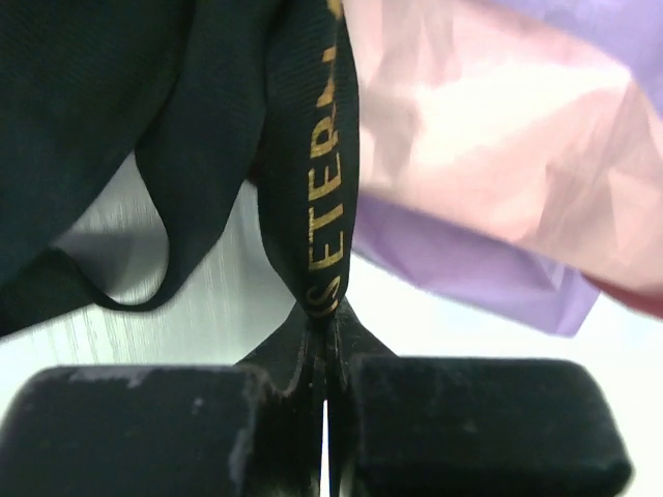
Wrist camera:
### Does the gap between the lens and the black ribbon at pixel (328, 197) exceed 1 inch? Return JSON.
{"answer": true}

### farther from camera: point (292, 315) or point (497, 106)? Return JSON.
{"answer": "point (292, 315)"}

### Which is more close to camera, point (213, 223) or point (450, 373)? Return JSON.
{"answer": "point (450, 373)"}

